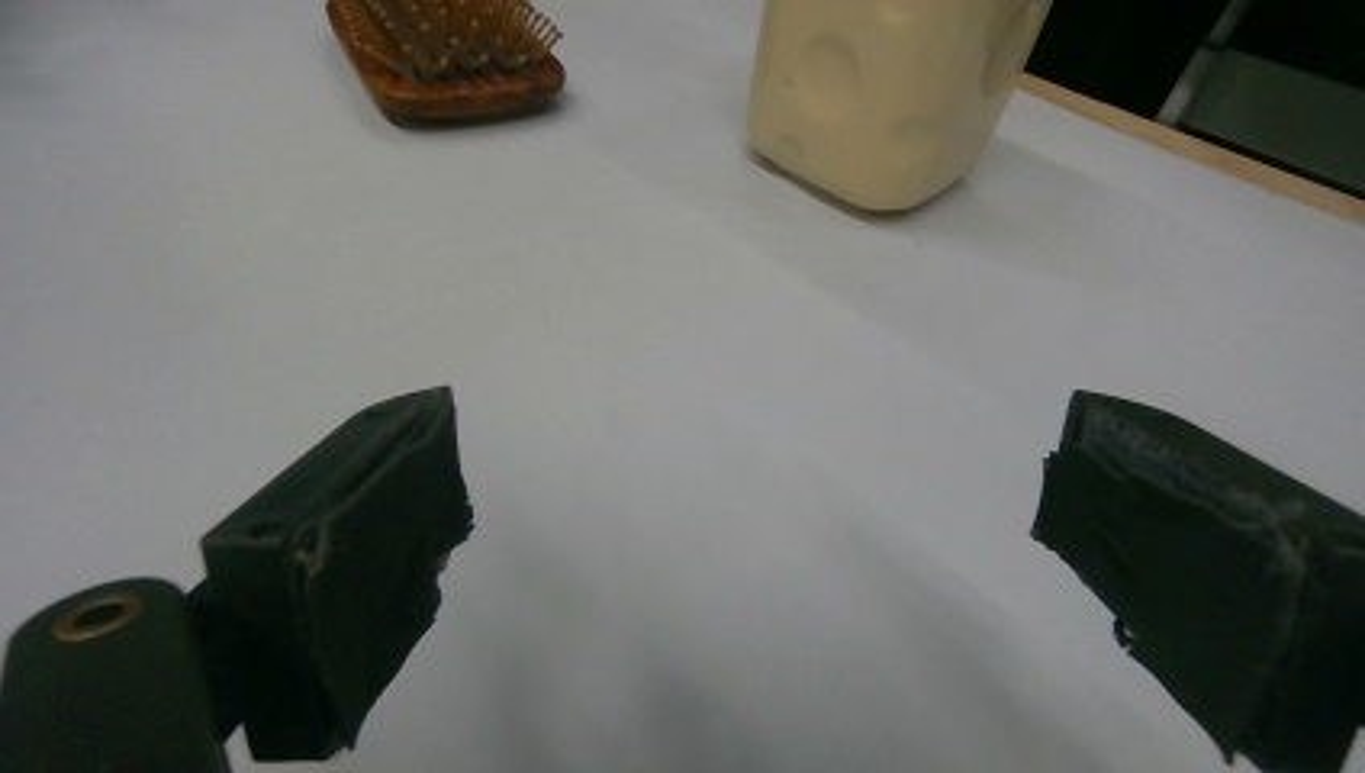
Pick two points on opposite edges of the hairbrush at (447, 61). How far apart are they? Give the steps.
Actual size ≈ 8.3 cm
Edge pixels: (352, 61), (555, 61)
Apparent size = 555 - 352 = 203 px
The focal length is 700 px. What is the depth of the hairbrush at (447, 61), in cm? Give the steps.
Distance = focal length * actual size / apparent size = 700 * 8.3 / 203 = 28.6 cm
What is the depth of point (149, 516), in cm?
15.2
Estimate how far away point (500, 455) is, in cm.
17.4
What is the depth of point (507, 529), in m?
0.160
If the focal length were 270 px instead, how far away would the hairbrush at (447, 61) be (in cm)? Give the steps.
Distance = focal length * actual size / apparent size = 270 * 8.3 / 203 = 11.0 cm
